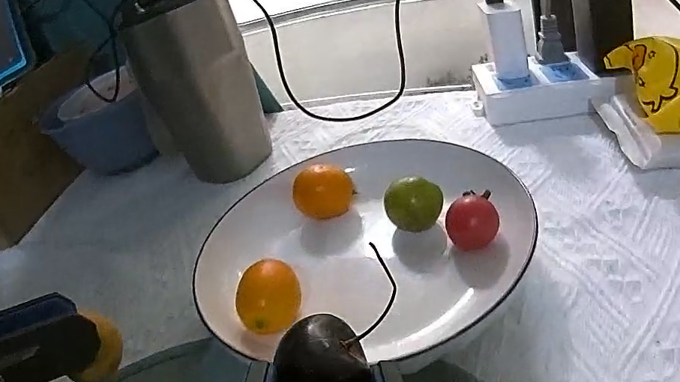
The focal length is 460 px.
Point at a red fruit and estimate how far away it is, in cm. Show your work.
Pixel: (471, 222)
Endpoints: (463, 195), (481, 250)
Apparent size = √((481 - 463)² + (250 - 195)²) = 58 px
Physical size ≈ 2.9 cm
Distance = focal length × physical size / apparent size = 460 × 2.9 / 58 = 23.0 cm
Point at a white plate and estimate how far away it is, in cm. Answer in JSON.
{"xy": [477, 168], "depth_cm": 24.7}
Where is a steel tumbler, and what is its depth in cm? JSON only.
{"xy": [197, 79], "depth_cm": 31.0}
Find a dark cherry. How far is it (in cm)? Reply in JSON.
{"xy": [321, 362], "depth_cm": 11.6}
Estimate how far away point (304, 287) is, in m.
0.25
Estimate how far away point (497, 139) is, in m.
0.31
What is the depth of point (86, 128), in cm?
37.9
